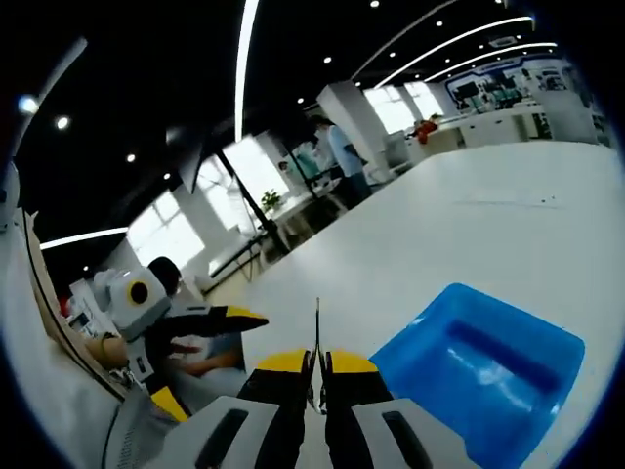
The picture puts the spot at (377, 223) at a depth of 0.55 meters.
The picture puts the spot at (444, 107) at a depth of 4.11 meters.
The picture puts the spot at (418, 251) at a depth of 0.35 meters.
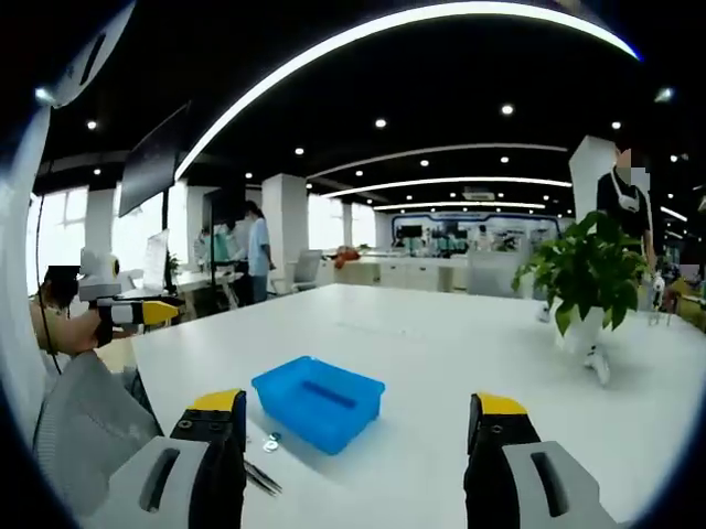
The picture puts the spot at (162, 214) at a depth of 0.71 meters.
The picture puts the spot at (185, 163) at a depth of 2.41 meters.
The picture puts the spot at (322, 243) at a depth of 5.08 meters.
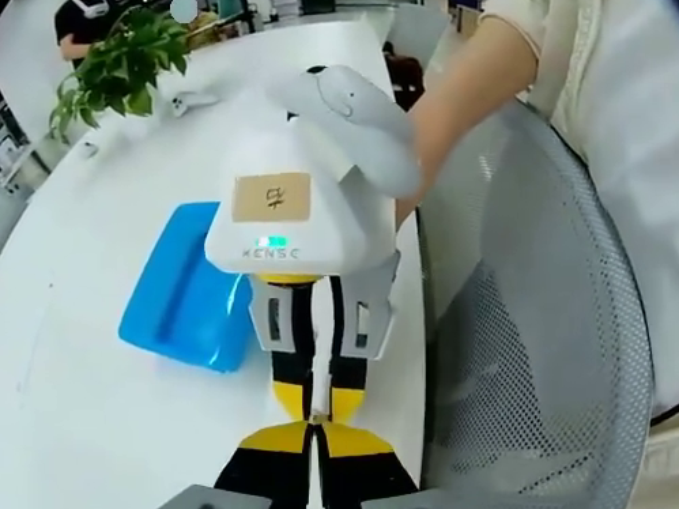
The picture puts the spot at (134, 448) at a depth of 0.18 meters.
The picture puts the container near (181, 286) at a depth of 0.28 meters.
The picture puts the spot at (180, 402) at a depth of 0.22 meters.
